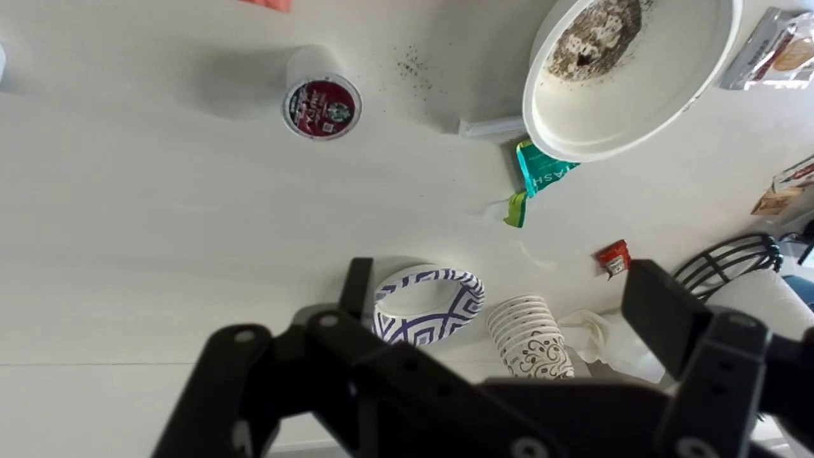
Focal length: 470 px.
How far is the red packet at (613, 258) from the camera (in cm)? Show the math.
Real size ≈ 3.9 cm
Endpoints: (600, 266), (628, 250)
Size in the image = √((628 − 600)² + (266 − 250)²) = 32 px
Depth = focal length × real size / size in the image = 470 × 3.9 / 32 = 57.3 cm
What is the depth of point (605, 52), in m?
0.367
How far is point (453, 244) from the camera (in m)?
0.506
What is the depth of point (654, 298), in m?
0.141
